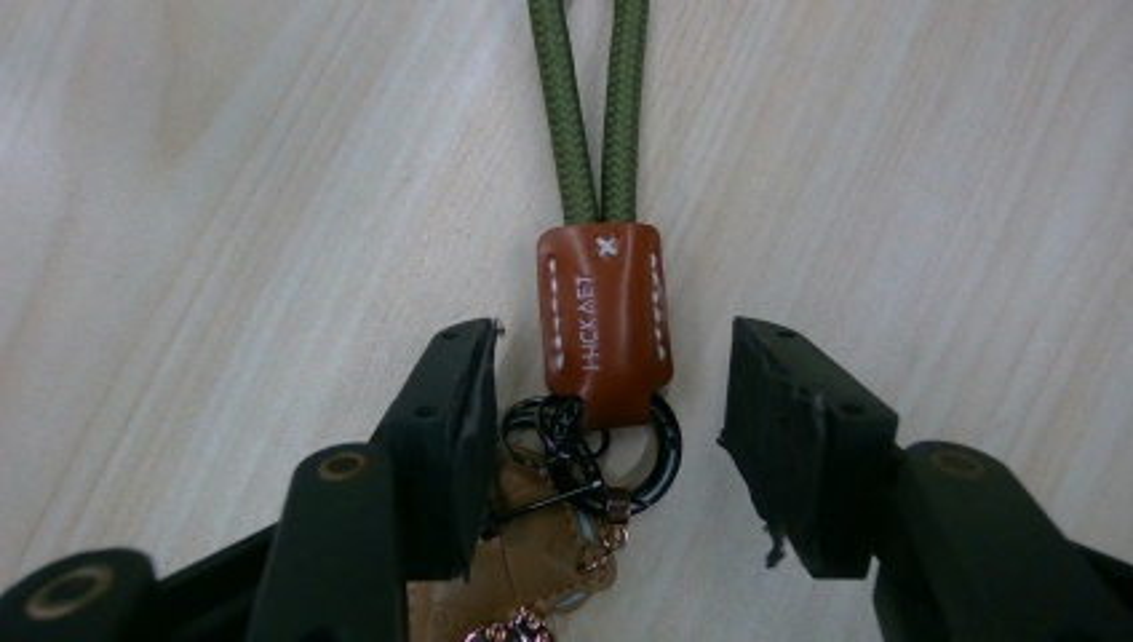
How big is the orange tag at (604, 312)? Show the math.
Real size ≈ 3.8 cm
Endpoints: (597, 223), (613, 425)
Apparent size = sqrt((613 - 597)^2 + (425 - 223)^2) = 203 px
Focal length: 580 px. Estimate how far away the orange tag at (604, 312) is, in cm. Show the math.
Depth = focal length * real size / apparent size = 580 * 3.8 / 203 = 10.9 cm
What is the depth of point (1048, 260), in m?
0.121
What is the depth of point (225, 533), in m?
0.117
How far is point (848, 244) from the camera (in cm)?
12.0
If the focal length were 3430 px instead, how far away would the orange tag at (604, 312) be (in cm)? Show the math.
Depth = focal length * real size / apparent size = 3430 * 3.8 / 203 = 64.2 cm
